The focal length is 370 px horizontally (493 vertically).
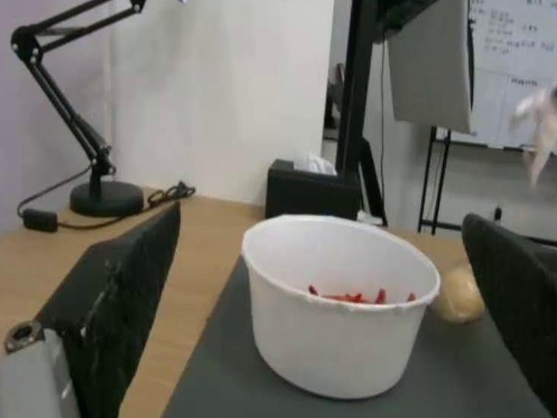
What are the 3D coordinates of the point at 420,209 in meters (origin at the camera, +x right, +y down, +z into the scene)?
(1.122, 0.001, 2.820)

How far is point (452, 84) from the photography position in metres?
1.738

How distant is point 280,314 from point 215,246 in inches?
13.51

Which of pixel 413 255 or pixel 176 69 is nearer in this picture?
pixel 413 255

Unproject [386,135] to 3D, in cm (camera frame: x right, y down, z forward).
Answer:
(91.2, -46.3, 305.0)

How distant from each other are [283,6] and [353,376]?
26.61 inches

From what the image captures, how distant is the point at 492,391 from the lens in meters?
0.395

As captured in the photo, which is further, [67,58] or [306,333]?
[67,58]

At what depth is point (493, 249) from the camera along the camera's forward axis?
0.102m

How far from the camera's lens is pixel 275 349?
0.372m

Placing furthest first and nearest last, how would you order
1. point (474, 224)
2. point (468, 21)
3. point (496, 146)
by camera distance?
1. point (496, 146)
2. point (468, 21)
3. point (474, 224)

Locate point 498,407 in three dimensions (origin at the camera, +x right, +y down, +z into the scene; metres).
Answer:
(0.236, 0.159, 0.373)

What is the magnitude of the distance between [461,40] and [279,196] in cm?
129.4

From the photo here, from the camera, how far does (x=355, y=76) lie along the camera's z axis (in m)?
0.969

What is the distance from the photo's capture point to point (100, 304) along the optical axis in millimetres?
80

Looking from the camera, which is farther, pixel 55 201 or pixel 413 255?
pixel 55 201

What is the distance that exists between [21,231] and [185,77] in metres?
0.429

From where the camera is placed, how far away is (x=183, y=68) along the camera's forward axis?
2.916 ft

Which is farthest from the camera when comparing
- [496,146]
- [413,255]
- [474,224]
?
[496,146]

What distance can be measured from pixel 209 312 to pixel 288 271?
0.374ft

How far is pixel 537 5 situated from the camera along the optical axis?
100.26 inches

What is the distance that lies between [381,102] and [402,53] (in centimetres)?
106.3

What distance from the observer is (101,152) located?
2.521ft
